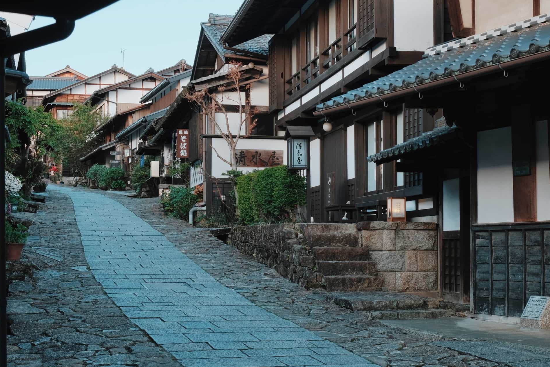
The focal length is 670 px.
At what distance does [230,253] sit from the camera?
1769cm

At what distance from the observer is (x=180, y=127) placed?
3553 centimetres

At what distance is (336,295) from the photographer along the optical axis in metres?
11.3

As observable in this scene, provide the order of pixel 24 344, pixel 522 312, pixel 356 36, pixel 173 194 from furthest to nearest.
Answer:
pixel 173 194 > pixel 356 36 > pixel 522 312 > pixel 24 344

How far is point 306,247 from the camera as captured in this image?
42.9ft

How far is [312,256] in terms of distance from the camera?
1275 cm

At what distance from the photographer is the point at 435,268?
12.5 m

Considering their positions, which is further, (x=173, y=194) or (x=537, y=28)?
(x=173, y=194)

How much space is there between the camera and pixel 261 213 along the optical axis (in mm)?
20394

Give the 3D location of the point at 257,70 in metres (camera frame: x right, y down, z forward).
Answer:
(-0.65, -4.20, 25.13)

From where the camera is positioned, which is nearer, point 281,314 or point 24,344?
point 24,344

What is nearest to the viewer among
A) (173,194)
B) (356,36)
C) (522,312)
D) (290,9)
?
(522,312)

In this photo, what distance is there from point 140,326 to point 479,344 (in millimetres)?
4267

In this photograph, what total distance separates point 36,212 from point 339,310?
1941cm

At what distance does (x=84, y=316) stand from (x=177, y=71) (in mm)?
47725

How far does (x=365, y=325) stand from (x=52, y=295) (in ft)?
17.1

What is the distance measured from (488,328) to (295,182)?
10.9m

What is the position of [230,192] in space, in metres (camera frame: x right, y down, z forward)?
(-1.65, 0.33, 25.09)

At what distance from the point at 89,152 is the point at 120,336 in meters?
52.1

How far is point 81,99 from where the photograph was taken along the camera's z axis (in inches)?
2664

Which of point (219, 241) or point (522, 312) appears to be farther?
point (219, 241)

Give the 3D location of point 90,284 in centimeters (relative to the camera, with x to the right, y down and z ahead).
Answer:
(-344, 188, 1250)

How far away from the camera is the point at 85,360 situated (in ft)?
23.1
